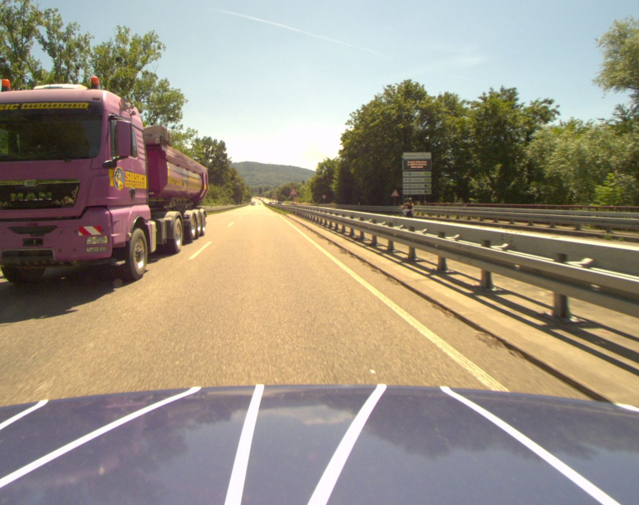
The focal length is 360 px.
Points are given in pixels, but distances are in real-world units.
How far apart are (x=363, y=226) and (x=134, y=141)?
7797 mm

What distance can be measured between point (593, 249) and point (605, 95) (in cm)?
2731

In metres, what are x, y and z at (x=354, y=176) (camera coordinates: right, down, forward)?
(5.59, -13.48, 64.12)

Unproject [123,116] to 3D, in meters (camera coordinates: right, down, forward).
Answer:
(-3.56, -2.43, 5.77)

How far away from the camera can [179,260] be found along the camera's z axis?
992 centimetres

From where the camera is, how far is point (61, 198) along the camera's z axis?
5151 mm

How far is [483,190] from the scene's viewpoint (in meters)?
33.4

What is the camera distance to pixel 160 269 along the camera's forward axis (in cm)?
847

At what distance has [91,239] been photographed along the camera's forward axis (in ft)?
17.4

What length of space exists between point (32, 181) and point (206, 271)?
409 cm

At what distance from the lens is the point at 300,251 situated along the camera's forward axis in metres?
11.7

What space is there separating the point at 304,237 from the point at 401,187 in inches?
1096

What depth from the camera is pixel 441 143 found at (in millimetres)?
40314

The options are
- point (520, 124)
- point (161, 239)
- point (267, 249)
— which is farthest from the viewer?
point (520, 124)

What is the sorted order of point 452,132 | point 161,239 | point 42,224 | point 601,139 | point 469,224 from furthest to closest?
point 452,132 → point 601,139 → point 469,224 → point 161,239 → point 42,224

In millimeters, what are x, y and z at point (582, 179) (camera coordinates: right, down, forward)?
(16136, -4784, 25371)

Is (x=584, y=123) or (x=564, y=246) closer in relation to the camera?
(x=564, y=246)

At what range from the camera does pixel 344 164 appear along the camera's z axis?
204 feet

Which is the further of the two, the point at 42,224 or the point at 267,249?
the point at 267,249

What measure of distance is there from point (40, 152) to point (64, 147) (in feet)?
2.64

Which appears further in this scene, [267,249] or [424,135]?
[424,135]

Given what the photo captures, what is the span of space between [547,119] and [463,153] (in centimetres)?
793

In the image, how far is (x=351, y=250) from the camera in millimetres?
11294
